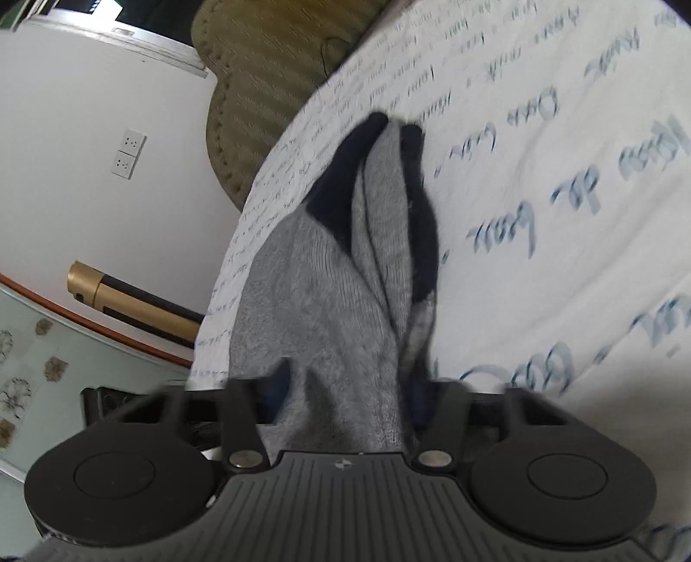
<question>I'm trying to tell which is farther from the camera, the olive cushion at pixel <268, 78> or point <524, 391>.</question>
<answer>Between the olive cushion at pixel <268, 78> and point <524, 391>, the object deeper in the scene is the olive cushion at pixel <268, 78>.</answer>
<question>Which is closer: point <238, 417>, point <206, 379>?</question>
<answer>Comparing how far point <238, 417> and point <206, 379> are from the camera, the nearer is point <238, 417>.</answer>
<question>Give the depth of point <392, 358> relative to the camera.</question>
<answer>The distance from the camera to point <392, 358> is 127 millimetres.</answer>
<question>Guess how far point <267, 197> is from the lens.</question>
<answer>Along the camera's viewing axis, point <267, 197> is 636 millimetres out.</answer>
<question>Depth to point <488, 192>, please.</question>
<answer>From the lens, point <488, 192> is about 147 millimetres away.</answer>
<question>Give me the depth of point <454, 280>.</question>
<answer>The estimated depth of point <454, 280> from the camera is 146 millimetres.</answer>
